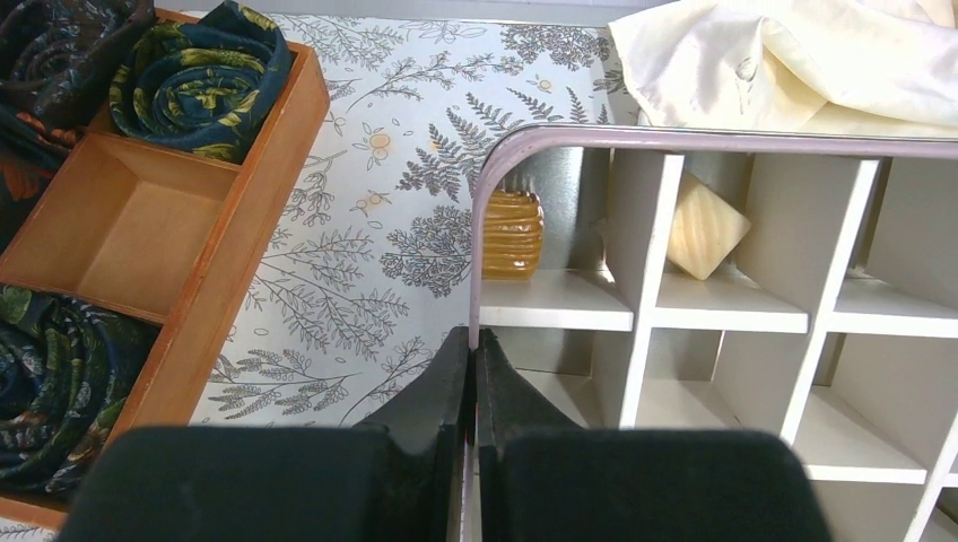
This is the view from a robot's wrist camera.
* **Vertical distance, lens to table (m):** 0.27
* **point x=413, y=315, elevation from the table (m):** 0.00
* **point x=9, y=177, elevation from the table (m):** 0.06
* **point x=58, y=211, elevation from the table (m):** 0.04
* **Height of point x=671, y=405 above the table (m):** 0.11
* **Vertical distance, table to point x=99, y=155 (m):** 0.04
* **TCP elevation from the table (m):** 0.13
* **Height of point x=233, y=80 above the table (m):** 0.04
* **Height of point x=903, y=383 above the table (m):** 0.13
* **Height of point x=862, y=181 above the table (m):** 0.18
